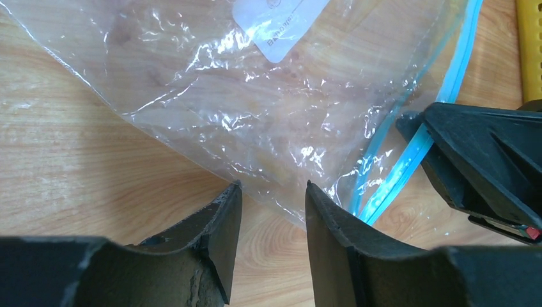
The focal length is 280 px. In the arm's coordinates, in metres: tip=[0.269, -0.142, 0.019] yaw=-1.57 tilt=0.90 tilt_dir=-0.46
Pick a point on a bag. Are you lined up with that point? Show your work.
Bag: pixel (270, 84)
Going straight down, the gripper lands at: (262, 183)
Gap right in the picture ≈ 0.003 m
Gap up in the picture ≈ 0.056 m
Picture right, in the arm's axes = (cos(yaw), sin(yaw)) = (cos(-1.57), sin(-1.57)) = (0.001, -1.000)
Picture up, in the arm's axes = (-sin(yaw), cos(yaw)) = (1.000, 0.001)
Move = gap right · picture right + gap up · picture up = 0.003 · (0.001, -1.000) + 0.056 · (1.000, 0.001) = (0.056, -0.003) m
Goal = tip + move = (0.269, -0.142) + (0.056, -0.003) = (0.325, -0.145) m
Length of the move = √(0.056² + (-0.003)²) = 0.056 m
Lined up (within 0.02 m)? 0.056 ≥ 0.02, so no
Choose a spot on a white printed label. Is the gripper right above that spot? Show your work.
White printed label: pixel (275, 22)
Going straight down, the gripper lands at: (262, 183)
Gap right in the picture ≈ 0.005 m
Gap up in the picture ≈ 0.090 m
Picture right, in the arm's axes = (cos(yaw), sin(yaw)) = (cos(-1.57), sin(-1.57)) = (0.001, -1.000)
Picture up, in the arm's axes = (-sin(yaw), cos(yaw)) = (1.000, 0.001)
Move = gap right · picture right + gap up · picture up = 0.005 · (0.001, -1.000) + 0.090 · (1.000, 0.001) = (0.090, -0.005) m
Goal = tip + move = (0.269, -0.142) + (0.090, -0.005) = (0.359, -0.147) m
Length of the move = √(0.090² + (-0.005)²) = 0.090 m
Lined up (within 0.02 m)? 0.090 ≥ 0.02, so no
